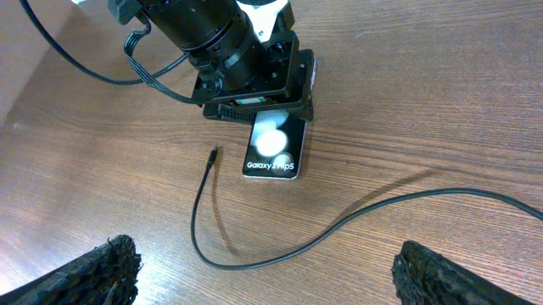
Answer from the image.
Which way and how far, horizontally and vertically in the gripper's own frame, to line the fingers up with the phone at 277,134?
0.8 centimeters to the right, 4.3 centimeters down

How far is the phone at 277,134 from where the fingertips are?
Approximately 23.2 centimeters

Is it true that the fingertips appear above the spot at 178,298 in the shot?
Yes

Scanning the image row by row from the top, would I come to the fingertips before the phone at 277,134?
No

